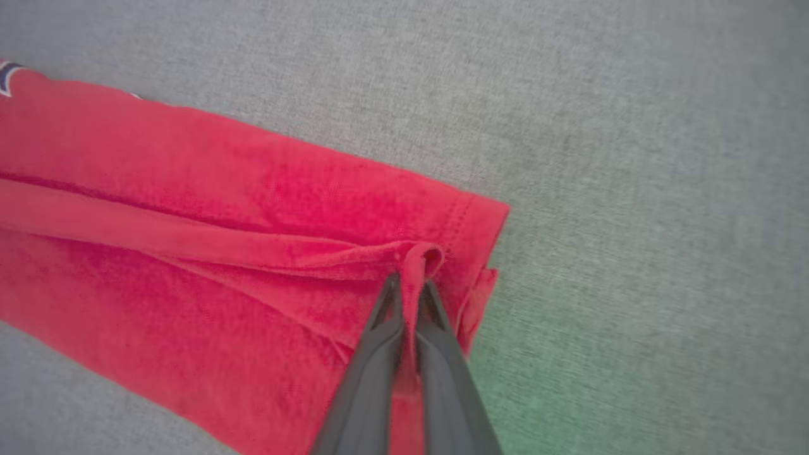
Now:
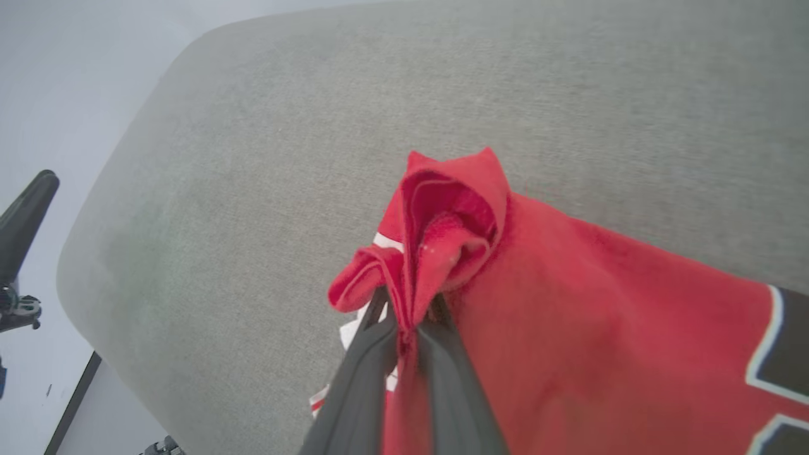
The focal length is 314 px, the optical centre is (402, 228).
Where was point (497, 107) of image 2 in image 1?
out of view
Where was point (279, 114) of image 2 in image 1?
out of view
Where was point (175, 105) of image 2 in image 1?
out of view
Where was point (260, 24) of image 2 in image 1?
out of view
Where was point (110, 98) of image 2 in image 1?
out of view
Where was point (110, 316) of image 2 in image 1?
out of view
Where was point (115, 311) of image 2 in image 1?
out of view
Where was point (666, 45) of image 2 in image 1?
out of view
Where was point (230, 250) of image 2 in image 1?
out of view
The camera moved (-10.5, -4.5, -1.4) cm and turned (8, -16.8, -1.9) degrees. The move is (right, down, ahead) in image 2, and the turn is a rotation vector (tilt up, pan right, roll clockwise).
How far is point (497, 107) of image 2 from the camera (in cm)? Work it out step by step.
Match in image 1: out of view, so can't triangulate
Estimated depth ~ 22.3 cm
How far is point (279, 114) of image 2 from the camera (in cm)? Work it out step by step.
Match in image 1: out of view, so can't triangulate
Estimated depth ~ 31.2 cm
